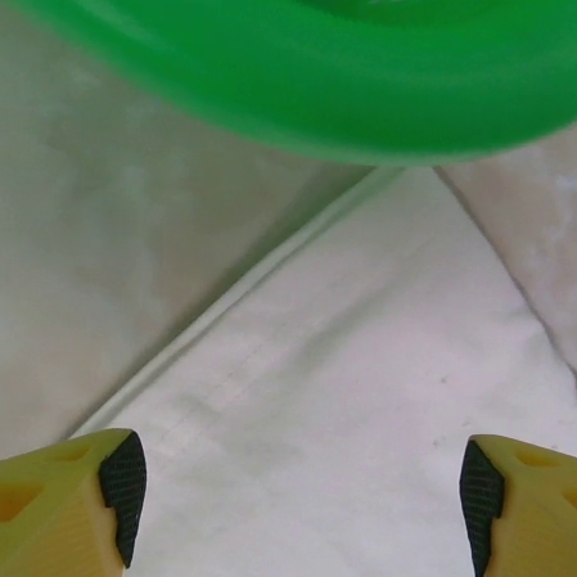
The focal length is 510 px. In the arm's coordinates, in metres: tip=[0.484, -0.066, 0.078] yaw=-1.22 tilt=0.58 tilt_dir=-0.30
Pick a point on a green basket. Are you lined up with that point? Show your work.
Green basket: pixel (372, 62)
Where the gripper would land: (226, 387)
Error right in the image ≈ -0.005 m (measured in the arm's xy plane; from this camera angle, the point appears right of the landing spot)
Error up in the image ≈ 0.059 m
Image right, in the arm's axes = (cos(yaw), sin(yaw)) = (cos(-1.22), sin(-1.22)) = (0.344, -0.939)
Image up, in the arm's axes = (-sin(yaw), cos(yaw)) = (0.939, 0.344)
Move = error right · image right + error up · image up = -0.005 · (0.344, -0.939) + 0.059 · (0.939, 0.344) = (0.054, 0.025) m
New position = tip + move = (0.484, -0.066) + (0.054, 0.025) = (0.538, -0.041) m
Distance to move = √(0.054² + 0.025²) = 0.060 m
Lined up (within 0.02 m)? 0.060 ≥ 0.02, so no
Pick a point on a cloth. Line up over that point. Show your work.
Cloth: pixel (305, 423)
Where the gripper would land: (226, 387)
Error right in the image ≈ 0.025 m
Error up in the image ≈ -0.012 m
Image right, in the arm's axes = (cos(yaw), sin(yaw)) = (cos(-1.22), sin(-1.22)) = (0.344, -0.939)
Image up, in the arm's axes = (-sin(yaw), cos(yaw)) = (0.939, 0.344)
Move = error right · image right + error up · image up = 0.025 · (0.344, -0.939) + (-0.012) · (0.939, 0.344) = (-0.003, -0.028) m
New position = tip + move = (0.484, -0.066) + (-0.003, -0.028) = (0.481, -0.094) m
Distance to move = √((-0.003)² + (-0.028)²) = 0.028 m
Already lined up (within 0.02 m)? 0.028 ≥ 0.02, so no
